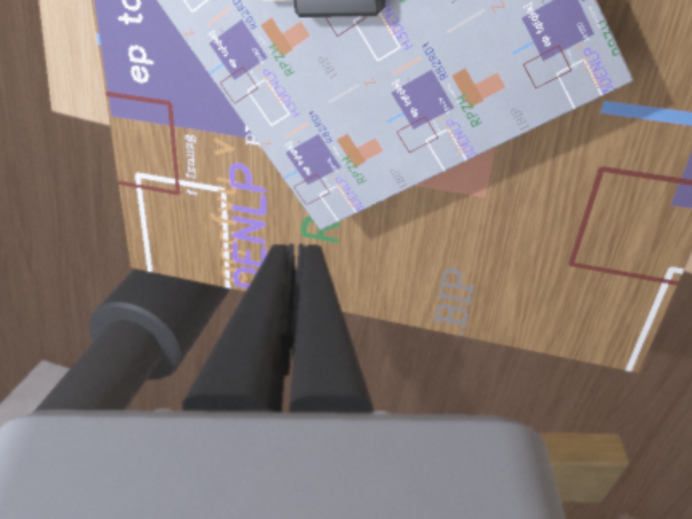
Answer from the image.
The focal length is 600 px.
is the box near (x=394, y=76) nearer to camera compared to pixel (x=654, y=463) Yes
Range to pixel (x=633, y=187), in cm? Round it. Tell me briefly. Pixel (x=633, y=187) appears at a camera distance of 37 cm.
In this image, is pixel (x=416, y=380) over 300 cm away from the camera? No
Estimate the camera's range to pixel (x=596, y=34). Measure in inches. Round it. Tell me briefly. Along the camera's viewing axis, pixel (x=596, y=34) is 11 in out.
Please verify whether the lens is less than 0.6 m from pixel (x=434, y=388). No
